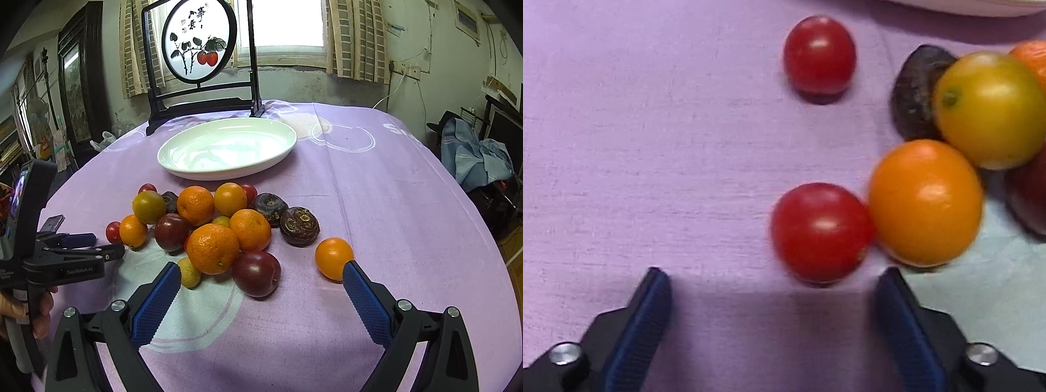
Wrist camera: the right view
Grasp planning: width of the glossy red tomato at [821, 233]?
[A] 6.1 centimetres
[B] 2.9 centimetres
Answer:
[B]
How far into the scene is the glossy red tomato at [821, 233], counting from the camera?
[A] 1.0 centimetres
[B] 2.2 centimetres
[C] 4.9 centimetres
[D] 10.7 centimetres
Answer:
[D]
